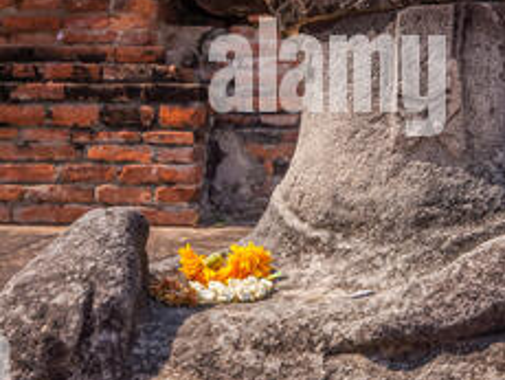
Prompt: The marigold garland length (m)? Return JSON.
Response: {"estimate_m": 0.21}

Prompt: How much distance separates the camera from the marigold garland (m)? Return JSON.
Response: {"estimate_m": 1.94}

